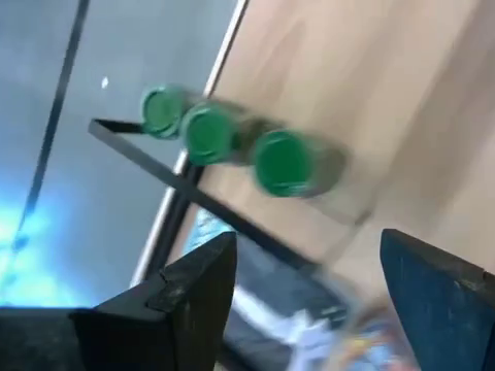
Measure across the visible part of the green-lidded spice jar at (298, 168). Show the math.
True size ≈ 4.3 cm
Edge pixels: (298, 196), (300, 133)
Size in the image = √((300 - 298)² + (196 - 133)²) = 63 px
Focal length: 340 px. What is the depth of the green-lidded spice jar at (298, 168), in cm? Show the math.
Distance = focal length · true size / size in the image = 340 · 4.3 / 63 = 23.2 cm
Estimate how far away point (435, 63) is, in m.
0.271
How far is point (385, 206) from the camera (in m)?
0.336
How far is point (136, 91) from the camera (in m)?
1.496
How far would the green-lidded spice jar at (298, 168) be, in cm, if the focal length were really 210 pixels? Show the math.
Distance = focal length · true size / size in the image = 210 · 4.3 / 63 = 14.3 cm
